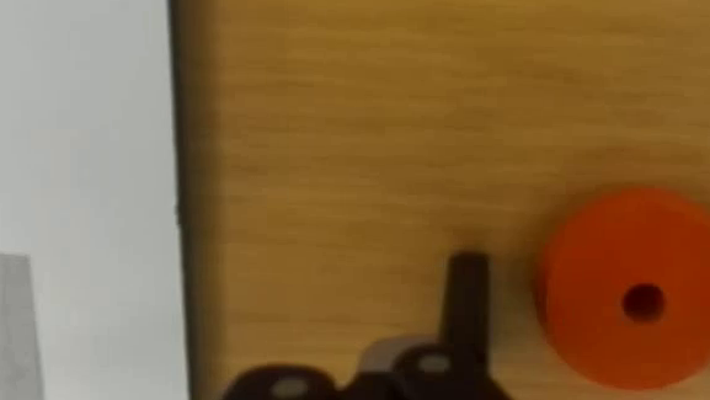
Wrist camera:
**Question:** How far back from the lens is point (540, 256) in centimetres?
**Answer:** 15.7 cm

**Question:** Is point (615, 302) at less than 7 cm from the camera? (Y/N)
**Answer:** N

**Question:** Which one is more distant from the lens: point (663, 49) or point (217, 371)?
**Answer:** point (217, 371)

**Question:** What's the camera's distance to point (234, 172) in centimetres?
**Answer:** 15.9 cm

